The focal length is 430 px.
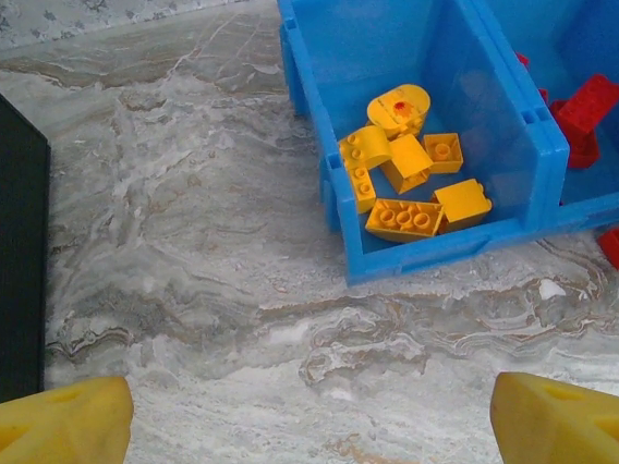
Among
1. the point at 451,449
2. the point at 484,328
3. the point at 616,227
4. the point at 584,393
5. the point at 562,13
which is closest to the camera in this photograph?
the point at 584,393

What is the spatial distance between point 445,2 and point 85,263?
39.7 cm

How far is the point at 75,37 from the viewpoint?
19.86 inches

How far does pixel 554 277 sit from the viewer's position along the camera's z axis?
1.225ft

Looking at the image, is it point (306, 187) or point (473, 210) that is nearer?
point (473, 210)

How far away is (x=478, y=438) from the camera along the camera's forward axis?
326mm

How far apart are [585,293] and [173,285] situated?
1.181ft

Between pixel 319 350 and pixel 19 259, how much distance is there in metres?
0.260

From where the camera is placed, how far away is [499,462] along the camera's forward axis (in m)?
0.319

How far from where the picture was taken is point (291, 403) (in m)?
0.341

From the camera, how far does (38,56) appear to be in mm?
498

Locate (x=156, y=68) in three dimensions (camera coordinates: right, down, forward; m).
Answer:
(-0.174, -0.186, 0.483)

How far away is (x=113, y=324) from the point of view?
1.215 ft

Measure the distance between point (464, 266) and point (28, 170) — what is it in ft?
1.326

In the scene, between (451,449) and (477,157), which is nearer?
(451,449)

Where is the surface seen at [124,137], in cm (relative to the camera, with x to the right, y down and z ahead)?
(-19.5, -9.9, 44.7)

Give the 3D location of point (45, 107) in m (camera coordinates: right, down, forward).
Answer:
(-0.293, -0.138, 0.467)

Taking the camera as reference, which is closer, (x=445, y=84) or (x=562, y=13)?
(x=445, y=84)

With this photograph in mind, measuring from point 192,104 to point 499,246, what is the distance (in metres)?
0.338

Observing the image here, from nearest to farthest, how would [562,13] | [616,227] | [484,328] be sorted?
[484,328]
[616,227]
[562,13]

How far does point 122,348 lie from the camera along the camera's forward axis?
36.2 cm

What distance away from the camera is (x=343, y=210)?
289 millimetres

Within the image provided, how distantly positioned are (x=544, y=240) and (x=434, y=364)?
154 mm
